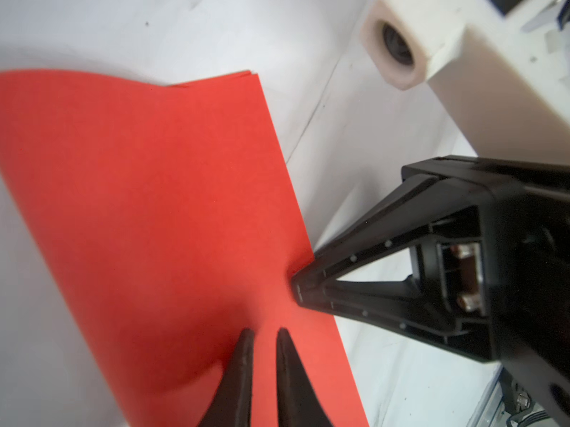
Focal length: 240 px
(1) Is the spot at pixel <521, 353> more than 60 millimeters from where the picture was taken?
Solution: Yes.
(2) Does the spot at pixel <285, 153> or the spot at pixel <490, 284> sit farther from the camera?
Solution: The spot at pixel <285, 153>.
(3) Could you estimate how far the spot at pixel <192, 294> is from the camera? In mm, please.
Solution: 94 millimeters.
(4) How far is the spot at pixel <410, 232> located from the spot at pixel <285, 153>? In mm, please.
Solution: 62 millimeters.
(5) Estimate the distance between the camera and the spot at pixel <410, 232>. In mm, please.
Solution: 96 millimeters.
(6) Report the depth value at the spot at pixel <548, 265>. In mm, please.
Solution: 84 millimeters.
